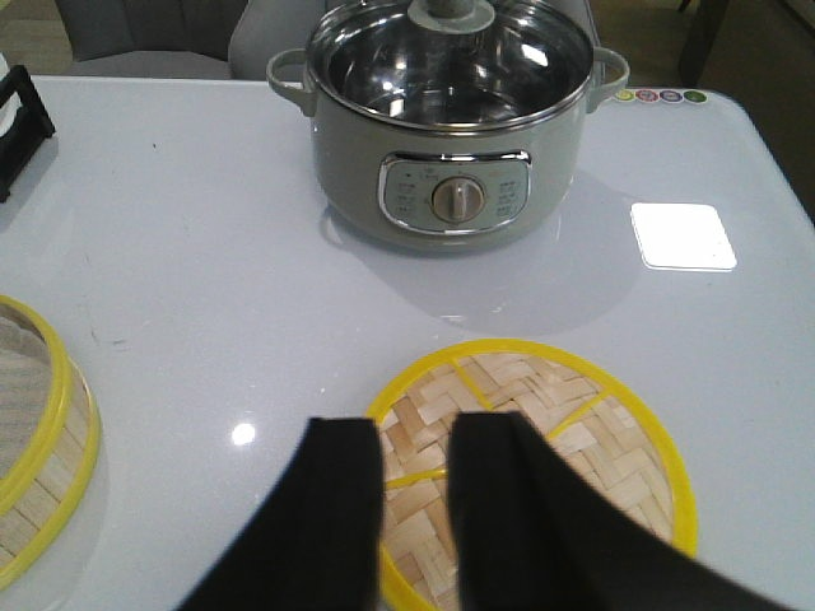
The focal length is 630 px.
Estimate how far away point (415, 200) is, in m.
0.491
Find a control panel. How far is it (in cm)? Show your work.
Location: (455, 194)
Opposite edges: (378, 194), (528, 192)
Apparent size = sqrt((528 - 378)^2 + (194 - 192)^2) = 150 px
Physical size: about 12.0 cm
Distance from the camera = focal length * physical size / apparent size = 630 * 12.0 / 150 = 50.4 cm
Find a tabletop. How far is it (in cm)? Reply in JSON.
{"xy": [192, 255], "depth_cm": 56.5}
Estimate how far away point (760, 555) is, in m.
0.396
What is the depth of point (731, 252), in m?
0.576
